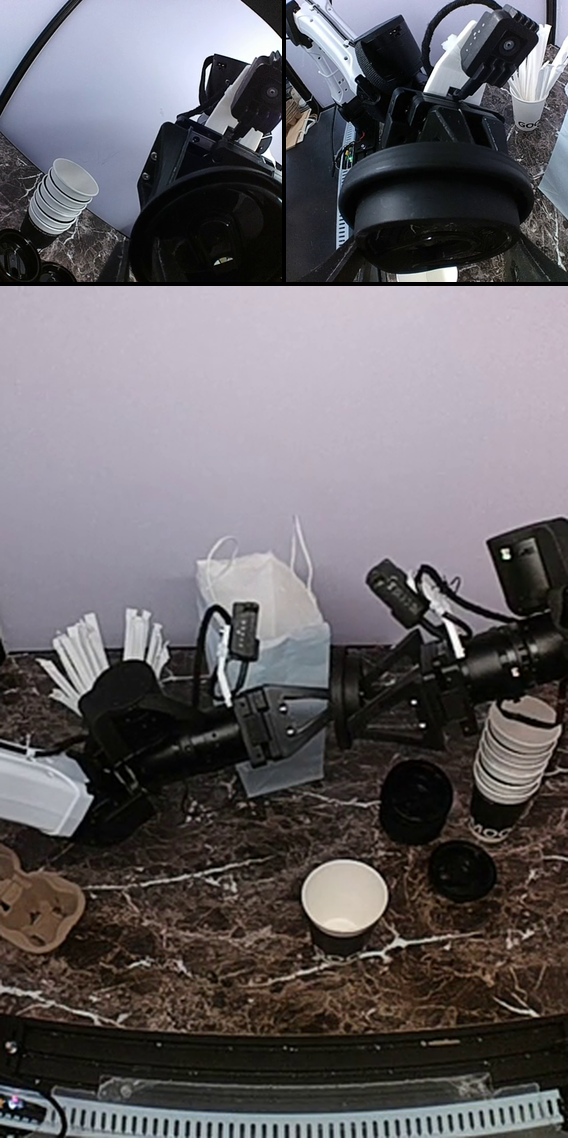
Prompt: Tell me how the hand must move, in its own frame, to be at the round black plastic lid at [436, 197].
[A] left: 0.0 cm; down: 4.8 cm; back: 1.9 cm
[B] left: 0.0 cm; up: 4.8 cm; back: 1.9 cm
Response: B

